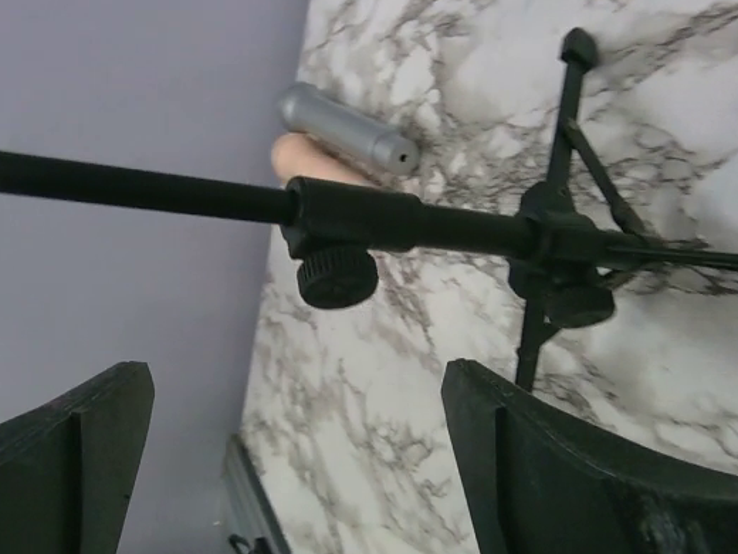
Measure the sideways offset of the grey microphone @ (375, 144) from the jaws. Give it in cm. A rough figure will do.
right 5 cm
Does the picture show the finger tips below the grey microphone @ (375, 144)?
yes
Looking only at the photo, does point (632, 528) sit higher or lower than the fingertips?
lower
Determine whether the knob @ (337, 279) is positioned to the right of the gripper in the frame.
yes
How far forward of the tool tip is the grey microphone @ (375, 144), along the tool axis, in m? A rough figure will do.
0.25 m
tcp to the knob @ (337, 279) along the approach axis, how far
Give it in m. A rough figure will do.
0.02 m
